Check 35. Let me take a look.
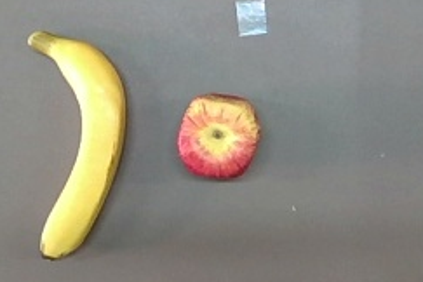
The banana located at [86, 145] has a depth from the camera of 55.2 cm.
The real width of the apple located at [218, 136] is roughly 6.3 cm.
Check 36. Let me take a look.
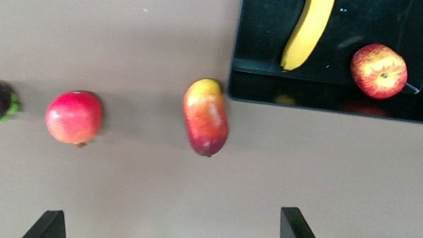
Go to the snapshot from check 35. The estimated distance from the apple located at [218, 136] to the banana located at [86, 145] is 11.2 cm.
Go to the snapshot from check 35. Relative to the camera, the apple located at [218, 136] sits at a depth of 52.8 cm.
